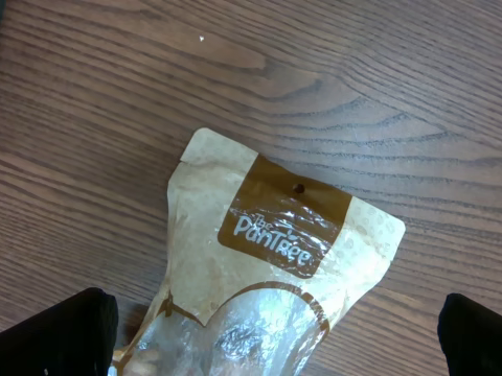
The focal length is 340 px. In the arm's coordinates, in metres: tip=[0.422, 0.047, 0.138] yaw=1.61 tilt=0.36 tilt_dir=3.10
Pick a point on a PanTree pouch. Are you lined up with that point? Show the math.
PanTree pouch: at (281, 245)
Going straight down, the gripper lands at: (268, 223)
Offset right in the image ≈ 0.008 m
Offset up in the image ≈ -0.014 m
Image right, in the arm's axes = (cos(yaw), sin(yaw)) = (cos(1.61), sin(1.61)) = (-0.039, 0.999)
Image up, in the arm's axes = (-sin(yaw), cos(yaw)) = (-0.999, -0.039)
Move = offset right × image right + offset up × image up = 0.008 × (-0.039, 0.999) + (-0.014) × (-0.999, -0.039) = (0.014, 0.009) m
Goal = tip + move = (0.422, 0.047) + (0.014, 0.009) = (0.436, 0.056) m
Length of the move = √(0.014² + 0.009²) = 0.017 m
Lined up (within 0.02 m)? 0.017 < 0.02, so yes
